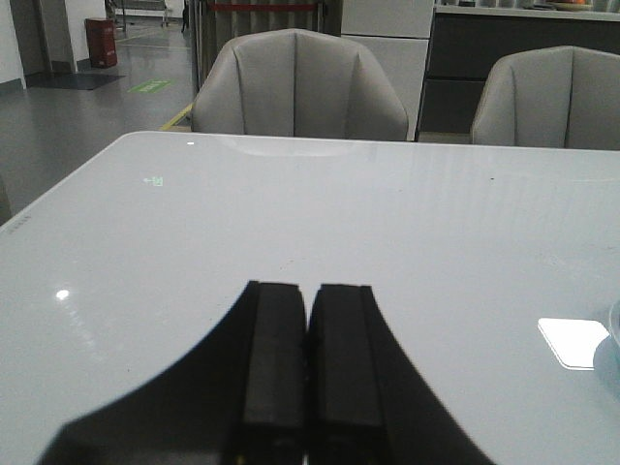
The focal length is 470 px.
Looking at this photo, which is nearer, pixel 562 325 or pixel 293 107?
pixel 562 325

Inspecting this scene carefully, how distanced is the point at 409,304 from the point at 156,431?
0.386m

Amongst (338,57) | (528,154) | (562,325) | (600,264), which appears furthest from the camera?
(338,57)

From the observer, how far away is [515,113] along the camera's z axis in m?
1.064

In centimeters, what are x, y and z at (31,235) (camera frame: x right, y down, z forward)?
(-30.3, 2.7, 51.9)

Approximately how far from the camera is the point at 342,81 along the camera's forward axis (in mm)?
1159

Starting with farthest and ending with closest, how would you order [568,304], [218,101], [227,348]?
[218,101] > [568,304] > [227,348]

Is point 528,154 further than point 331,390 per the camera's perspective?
Yes

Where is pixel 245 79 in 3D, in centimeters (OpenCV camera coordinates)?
(-15.6, -31.3, 113.7)

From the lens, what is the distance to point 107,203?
1.978 ft

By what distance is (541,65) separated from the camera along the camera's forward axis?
107.8cm

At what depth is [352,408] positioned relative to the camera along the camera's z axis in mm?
74

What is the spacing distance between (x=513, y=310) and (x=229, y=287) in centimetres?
26.0

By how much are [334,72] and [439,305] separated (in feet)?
2.779

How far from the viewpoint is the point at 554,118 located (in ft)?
3.559

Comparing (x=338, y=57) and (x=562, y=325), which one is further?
(x=338, y=57)

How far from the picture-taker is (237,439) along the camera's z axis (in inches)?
2.67

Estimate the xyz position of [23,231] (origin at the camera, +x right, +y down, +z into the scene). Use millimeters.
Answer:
(-316, 22, 527)

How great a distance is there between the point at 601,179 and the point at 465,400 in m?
0.591

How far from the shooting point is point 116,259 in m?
0.483

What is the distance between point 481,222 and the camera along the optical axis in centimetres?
59.7

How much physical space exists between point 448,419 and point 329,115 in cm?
113.5
